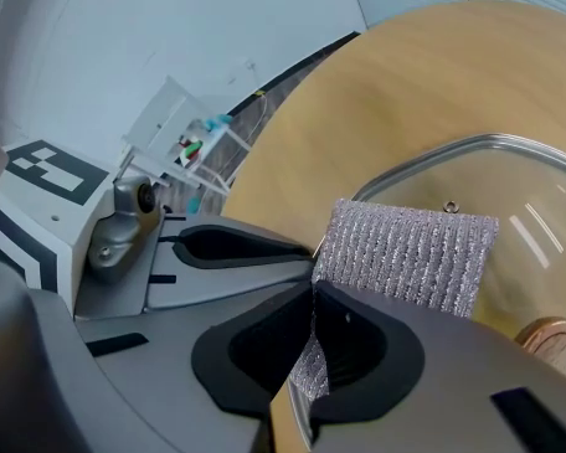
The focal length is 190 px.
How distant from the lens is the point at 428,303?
8.3 cm

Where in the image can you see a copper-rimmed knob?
[562, 354]

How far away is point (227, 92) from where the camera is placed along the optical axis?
5.290ft

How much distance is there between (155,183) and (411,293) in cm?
315.8

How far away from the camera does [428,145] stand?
0.119 meters

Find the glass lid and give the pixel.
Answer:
[541,228]

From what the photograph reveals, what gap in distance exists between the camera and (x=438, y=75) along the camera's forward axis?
11.9 centimetres

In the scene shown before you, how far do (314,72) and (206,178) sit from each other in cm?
160.0

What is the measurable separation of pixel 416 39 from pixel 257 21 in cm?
174.5

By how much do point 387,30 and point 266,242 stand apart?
37.2 cm

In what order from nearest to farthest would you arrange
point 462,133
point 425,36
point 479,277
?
point 479,277, point 462,133, point 425,36

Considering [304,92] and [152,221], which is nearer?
[152,221]

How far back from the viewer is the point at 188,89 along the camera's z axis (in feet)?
4.969

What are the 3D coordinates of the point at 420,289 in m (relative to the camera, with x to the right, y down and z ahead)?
(0.074, 0.038, 0.088)

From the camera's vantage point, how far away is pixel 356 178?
0.151 m

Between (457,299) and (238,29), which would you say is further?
(238,29)

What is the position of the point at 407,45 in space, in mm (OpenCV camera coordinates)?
(166, -245, 148)

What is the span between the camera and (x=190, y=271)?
9.5cm

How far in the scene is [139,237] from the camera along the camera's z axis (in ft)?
0.310
